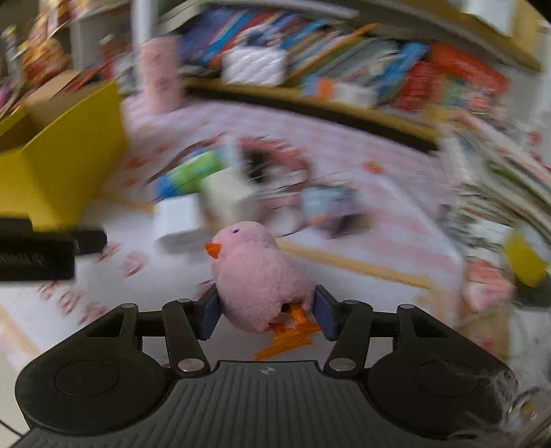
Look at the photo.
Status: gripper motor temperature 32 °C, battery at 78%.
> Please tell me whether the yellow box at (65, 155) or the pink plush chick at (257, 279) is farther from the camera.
The yellow box.
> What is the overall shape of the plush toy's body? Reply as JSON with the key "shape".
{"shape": "rounded"}
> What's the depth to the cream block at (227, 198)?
Around 9.4 inches.
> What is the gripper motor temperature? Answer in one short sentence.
The gripper motor temperature is 32 °C.
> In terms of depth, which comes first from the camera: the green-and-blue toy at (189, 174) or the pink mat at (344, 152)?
The green-and-blue toy.
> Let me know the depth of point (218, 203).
Around 10.1 inches.
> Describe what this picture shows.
A pink plush bird sits by a black gripper above a cluttered table with a patterned cover, with a yellow box to the left and books and papers in the blurry background.
